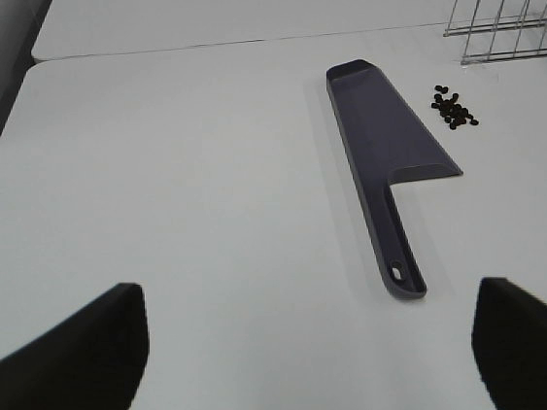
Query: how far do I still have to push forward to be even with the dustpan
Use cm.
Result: 36.4 cm
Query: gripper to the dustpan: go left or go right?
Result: right
